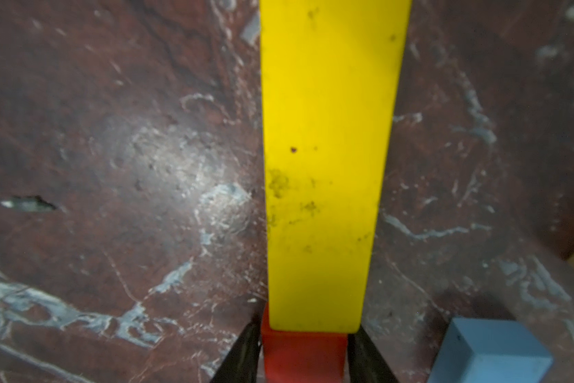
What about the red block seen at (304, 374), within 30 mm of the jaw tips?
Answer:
Yes.
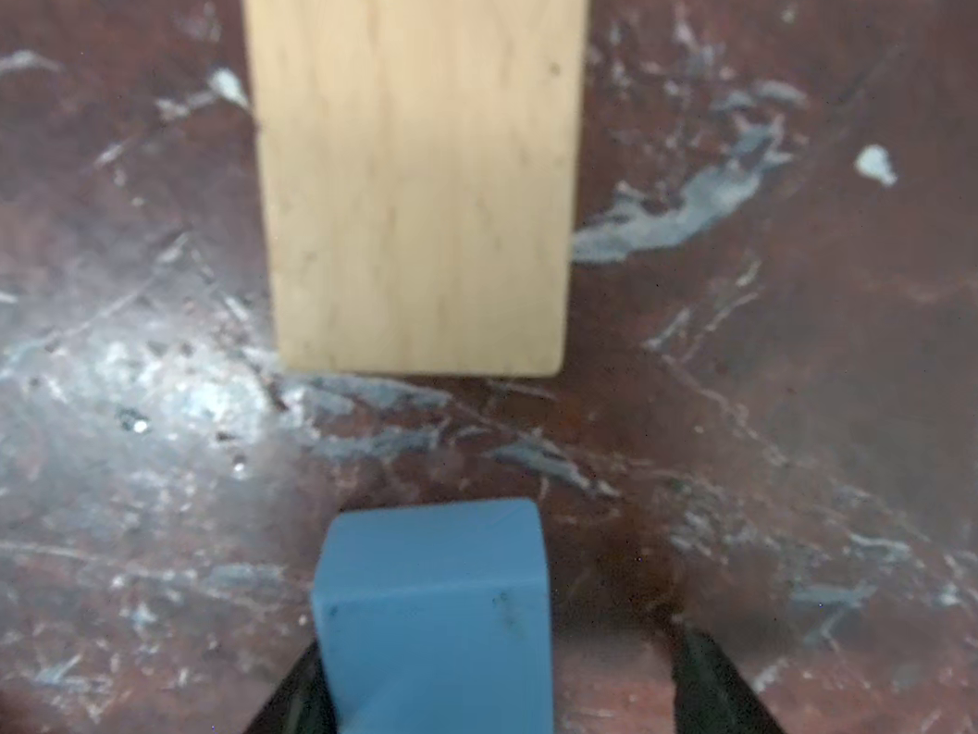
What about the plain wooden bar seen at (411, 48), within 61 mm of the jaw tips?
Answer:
No.
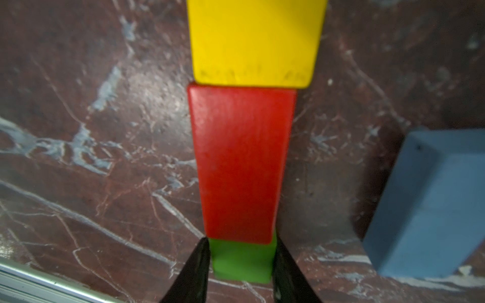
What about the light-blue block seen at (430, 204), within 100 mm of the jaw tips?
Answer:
Yes.
